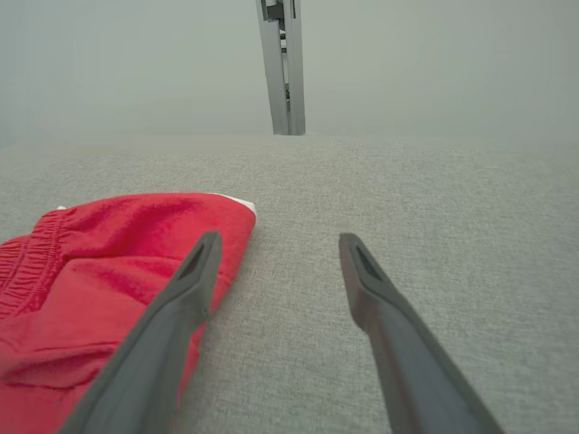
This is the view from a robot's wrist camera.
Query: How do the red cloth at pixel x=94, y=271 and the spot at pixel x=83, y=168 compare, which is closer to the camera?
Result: the red cloth at pixel x=94, y=271
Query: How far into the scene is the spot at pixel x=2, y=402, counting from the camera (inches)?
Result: 5.0 in
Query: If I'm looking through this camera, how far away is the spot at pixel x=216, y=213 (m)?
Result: 0.195 m
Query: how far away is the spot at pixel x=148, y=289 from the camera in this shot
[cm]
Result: 15.2 cm
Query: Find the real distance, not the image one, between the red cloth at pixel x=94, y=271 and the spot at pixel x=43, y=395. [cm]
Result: 6.1 cm
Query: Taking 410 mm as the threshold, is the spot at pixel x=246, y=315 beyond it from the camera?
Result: no
